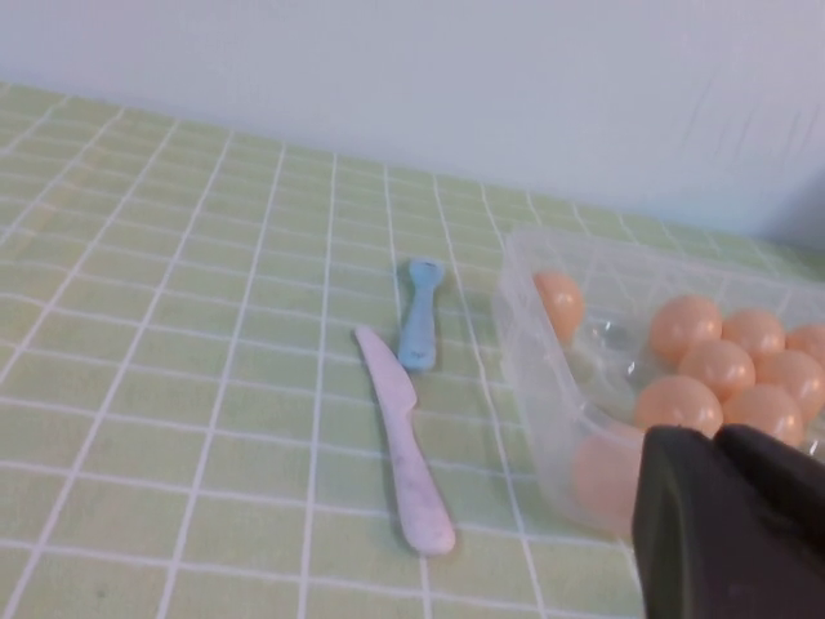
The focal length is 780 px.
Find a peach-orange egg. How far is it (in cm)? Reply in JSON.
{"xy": [717, 364], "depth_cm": 46.0}
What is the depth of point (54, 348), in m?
0.397
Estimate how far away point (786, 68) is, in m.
0.754
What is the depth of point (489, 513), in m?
0.365
